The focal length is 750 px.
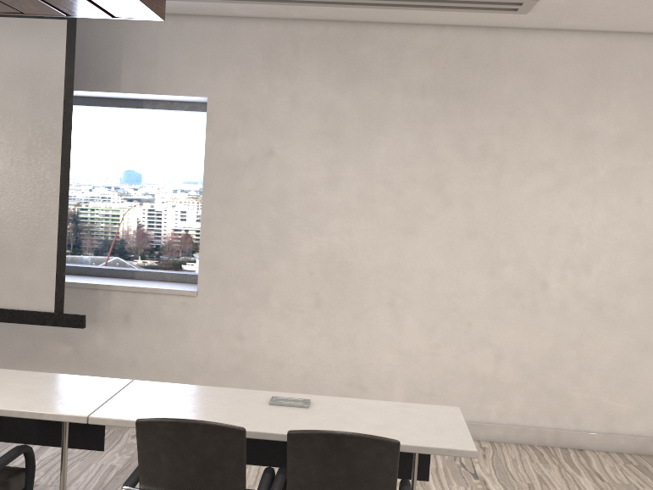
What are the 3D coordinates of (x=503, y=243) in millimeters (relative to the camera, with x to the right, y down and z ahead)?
(1254, -10, 5372)

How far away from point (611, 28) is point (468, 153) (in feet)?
4.12

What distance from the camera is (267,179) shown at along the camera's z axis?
5435mm

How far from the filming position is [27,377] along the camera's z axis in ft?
11.3

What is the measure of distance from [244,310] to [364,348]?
92cm

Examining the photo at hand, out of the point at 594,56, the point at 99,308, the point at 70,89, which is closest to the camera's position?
the point at 70,89

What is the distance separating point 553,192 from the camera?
5.32 metres

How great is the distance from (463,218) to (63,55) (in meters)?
2.94

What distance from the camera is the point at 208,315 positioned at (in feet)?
18.2

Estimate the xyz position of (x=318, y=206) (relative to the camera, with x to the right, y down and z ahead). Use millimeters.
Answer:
(-62, -279, 5430)

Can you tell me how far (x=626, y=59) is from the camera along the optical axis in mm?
5232

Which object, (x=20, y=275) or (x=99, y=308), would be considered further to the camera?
(x=99, y=308)

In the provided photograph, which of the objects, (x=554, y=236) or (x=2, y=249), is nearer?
(x=2, y=249)

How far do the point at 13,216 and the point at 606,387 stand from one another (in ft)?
14.0

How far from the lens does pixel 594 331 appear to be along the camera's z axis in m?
5.38

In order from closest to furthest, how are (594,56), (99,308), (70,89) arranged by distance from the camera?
(70,89), (594,56), (99,308)

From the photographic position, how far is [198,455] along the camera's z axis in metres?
2.55

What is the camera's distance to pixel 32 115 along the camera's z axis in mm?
4858

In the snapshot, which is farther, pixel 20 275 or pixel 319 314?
pixel 319 314

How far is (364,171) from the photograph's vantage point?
5.39 metres

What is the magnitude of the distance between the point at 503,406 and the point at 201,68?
10.7 feet

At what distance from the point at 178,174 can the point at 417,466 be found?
11.4 feet

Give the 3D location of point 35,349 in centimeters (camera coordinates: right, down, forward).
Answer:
(-219, 79, 563)
